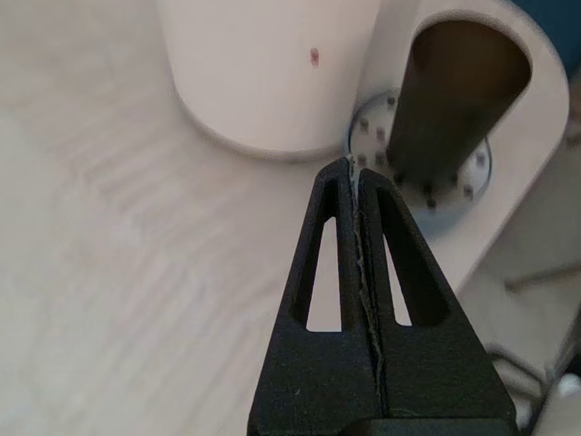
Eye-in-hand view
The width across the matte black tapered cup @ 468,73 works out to 0.07 meters.
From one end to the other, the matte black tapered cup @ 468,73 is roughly 0.12 meters.
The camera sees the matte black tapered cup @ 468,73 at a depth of 0.36 meters.
